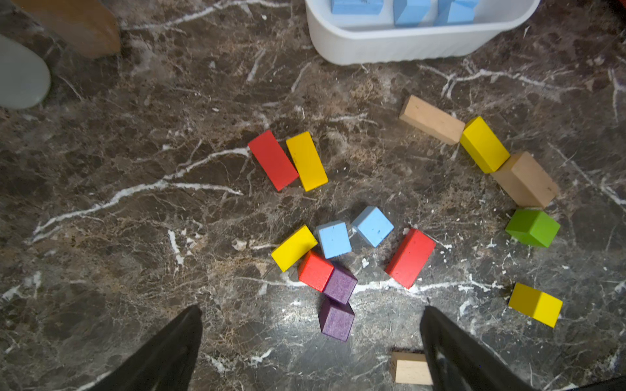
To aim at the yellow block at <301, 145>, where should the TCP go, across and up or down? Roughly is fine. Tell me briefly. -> 1 centimetre left and 2 centimetres up, roughly.
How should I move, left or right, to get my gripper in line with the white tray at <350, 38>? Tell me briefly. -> right
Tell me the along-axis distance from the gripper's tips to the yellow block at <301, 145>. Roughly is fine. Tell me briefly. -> 18 centimetres more.
